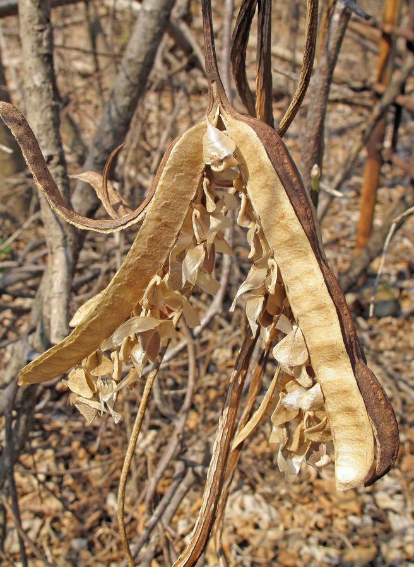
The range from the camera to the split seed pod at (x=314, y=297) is 20.3 centimetres.
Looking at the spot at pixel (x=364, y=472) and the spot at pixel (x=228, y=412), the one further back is the spot at pixel (x=228, y=412).
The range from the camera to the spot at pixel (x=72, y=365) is 22.3 centimetres.
